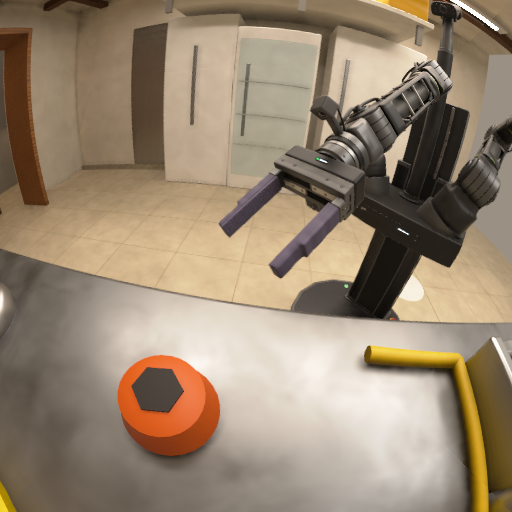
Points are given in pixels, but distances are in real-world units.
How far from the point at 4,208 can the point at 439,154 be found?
465.6 cm

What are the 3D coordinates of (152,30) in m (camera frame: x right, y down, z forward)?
(-1.403, -3.057, 2.060)

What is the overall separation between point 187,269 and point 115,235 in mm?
830

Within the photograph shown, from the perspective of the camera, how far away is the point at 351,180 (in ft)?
0.81

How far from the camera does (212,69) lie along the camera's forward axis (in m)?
2.06

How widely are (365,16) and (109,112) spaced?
11.912 ft

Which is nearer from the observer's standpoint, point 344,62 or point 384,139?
point 384,139

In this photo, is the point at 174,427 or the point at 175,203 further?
the point at 175,203

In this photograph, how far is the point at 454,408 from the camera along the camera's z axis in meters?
0.14

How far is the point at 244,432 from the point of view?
0.13 m

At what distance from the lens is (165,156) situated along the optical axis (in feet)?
8.90

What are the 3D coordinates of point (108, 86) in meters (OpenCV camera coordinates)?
(-2.228, -2.560, 2.558)

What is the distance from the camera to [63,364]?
146 mm

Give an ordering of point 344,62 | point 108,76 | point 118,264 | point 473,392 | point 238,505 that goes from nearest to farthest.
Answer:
point 238,505 → point 473,392 → point 118,264 → point 344,62 → point 108,76

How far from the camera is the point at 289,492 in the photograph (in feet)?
0.33

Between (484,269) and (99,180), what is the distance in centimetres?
530.6

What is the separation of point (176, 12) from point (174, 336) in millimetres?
3839

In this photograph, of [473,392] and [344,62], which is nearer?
[473,392]

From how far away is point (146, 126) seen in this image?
2941mm

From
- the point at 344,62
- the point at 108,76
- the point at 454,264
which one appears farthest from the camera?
the point at 108,76

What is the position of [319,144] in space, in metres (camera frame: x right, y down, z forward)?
(0.713, -1.253, 2.471)

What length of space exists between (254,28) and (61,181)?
3.56 m

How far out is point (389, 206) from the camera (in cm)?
60.0
